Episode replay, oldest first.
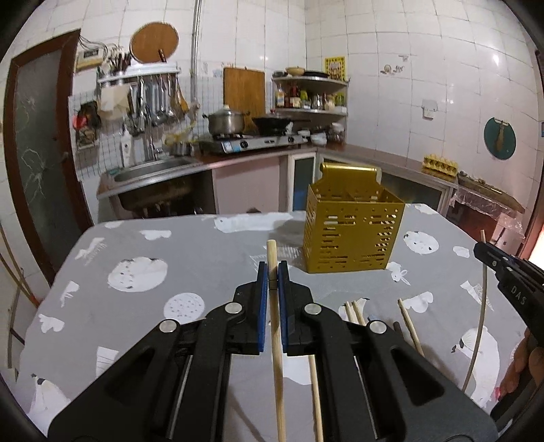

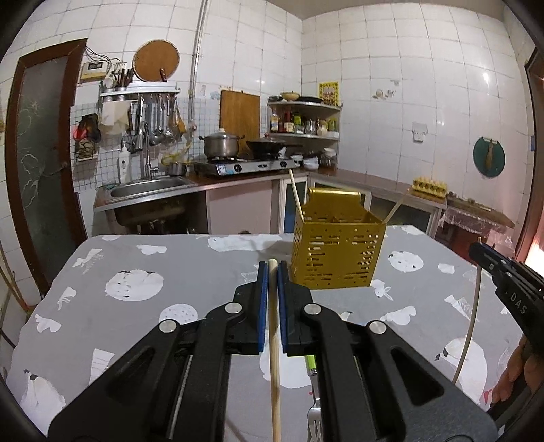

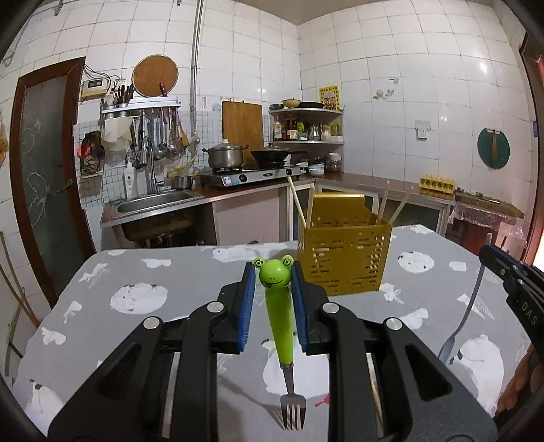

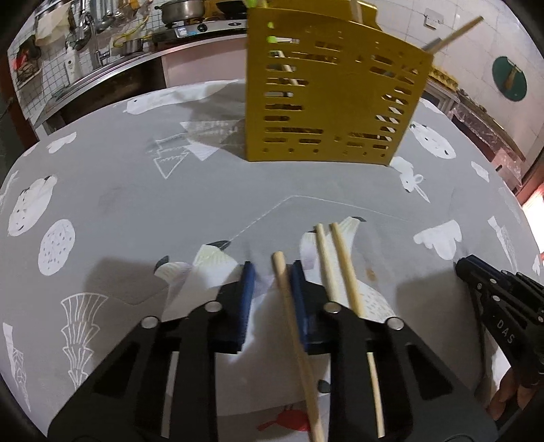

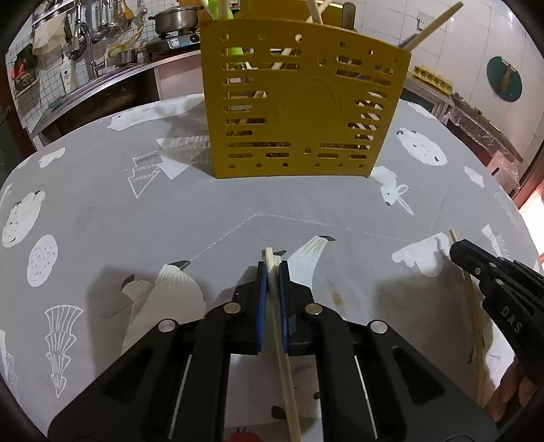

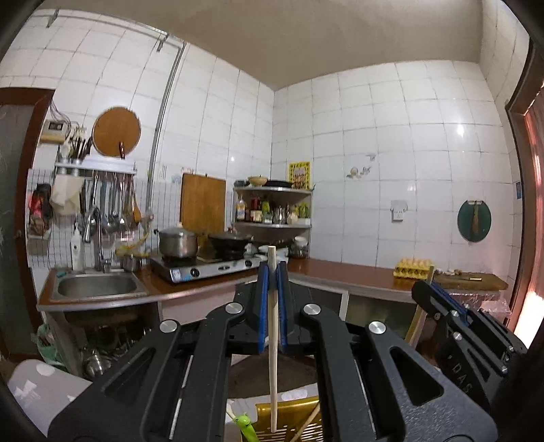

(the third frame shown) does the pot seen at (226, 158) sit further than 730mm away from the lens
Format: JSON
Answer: {"result": true}
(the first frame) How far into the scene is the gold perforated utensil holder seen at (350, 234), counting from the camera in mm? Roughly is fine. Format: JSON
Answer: {"result_mm": 309}
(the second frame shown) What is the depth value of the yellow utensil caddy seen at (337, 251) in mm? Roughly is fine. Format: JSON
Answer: {"result_mm": 338}
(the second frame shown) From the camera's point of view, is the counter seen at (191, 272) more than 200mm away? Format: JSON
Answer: {"result": true}
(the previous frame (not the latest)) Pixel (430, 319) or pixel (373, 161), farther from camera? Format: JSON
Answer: {"result": "pixel (373, 161)"}
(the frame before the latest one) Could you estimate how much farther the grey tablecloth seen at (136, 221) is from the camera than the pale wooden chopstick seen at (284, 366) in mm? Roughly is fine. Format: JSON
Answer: {"result_mm": 52}
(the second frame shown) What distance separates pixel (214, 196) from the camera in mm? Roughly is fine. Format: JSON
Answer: {"result_mm": 1182}
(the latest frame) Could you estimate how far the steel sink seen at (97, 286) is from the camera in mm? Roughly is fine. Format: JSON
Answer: {"result_mm": 741}
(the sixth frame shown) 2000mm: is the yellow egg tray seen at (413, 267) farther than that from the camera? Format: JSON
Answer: {"result": false}
